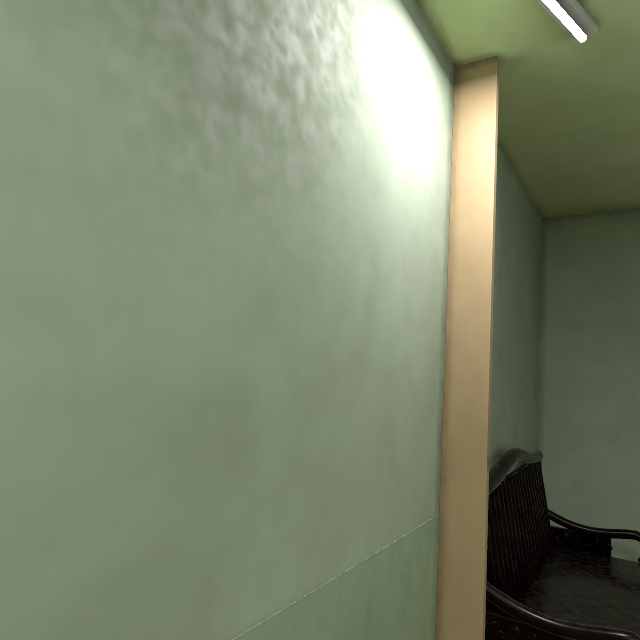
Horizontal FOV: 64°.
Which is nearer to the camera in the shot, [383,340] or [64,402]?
[64,402]

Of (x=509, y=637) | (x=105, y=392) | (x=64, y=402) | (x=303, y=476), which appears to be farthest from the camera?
(x=509, y=637)

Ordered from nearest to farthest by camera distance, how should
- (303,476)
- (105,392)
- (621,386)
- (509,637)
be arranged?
(105,392) → (303,476) → (509,637) → (621,386)

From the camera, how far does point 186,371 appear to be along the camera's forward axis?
914 mm

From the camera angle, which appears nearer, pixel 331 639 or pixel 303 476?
pixel 303 476

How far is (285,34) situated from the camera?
1173mm

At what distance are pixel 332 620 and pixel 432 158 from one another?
1.62m

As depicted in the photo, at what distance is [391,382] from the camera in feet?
5.46

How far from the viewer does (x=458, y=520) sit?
1.99 metres

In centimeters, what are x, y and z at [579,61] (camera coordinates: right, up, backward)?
(109.1, 108.7, -214.0)

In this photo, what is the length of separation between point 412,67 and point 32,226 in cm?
155.9

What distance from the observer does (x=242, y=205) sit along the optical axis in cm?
104.4

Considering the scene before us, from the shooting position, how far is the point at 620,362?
3.77m

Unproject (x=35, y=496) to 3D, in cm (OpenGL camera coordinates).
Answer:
(-38.3, -23.8, -68.6)

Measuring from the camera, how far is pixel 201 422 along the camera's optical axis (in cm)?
94.5

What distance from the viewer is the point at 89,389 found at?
753mm

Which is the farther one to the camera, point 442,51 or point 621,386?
point 621,386

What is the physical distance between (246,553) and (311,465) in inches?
10.80

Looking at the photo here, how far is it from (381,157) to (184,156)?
0.85 metres

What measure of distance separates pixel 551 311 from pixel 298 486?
11.323ft

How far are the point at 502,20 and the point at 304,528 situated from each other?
192.1 centimetres

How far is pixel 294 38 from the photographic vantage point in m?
1.20

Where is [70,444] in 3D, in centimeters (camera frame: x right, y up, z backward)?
(-35.7, -17.8, -72.8)
